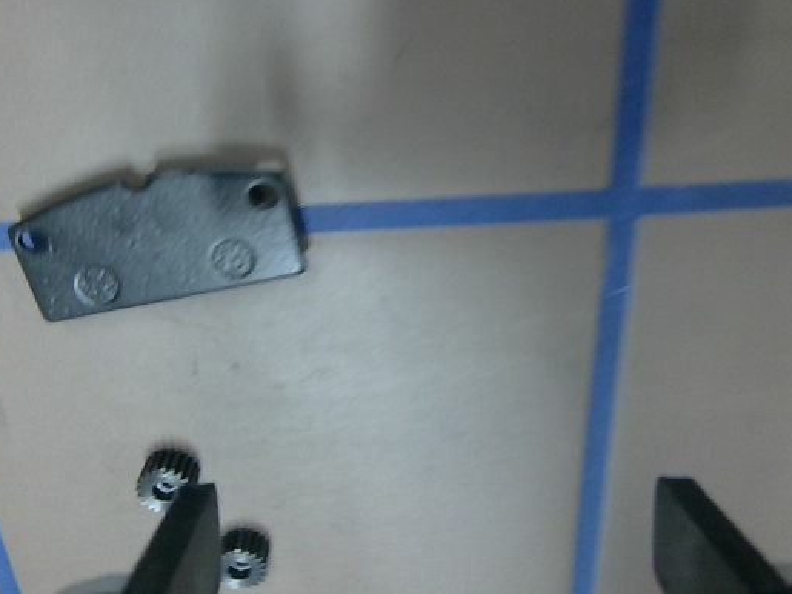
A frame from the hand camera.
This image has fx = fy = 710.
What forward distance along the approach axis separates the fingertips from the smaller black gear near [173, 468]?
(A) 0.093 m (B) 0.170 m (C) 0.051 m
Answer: A
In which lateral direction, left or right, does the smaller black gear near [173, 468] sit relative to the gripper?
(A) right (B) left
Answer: B
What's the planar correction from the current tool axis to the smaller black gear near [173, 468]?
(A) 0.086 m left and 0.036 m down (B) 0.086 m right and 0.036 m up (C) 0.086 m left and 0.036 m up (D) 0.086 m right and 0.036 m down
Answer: A
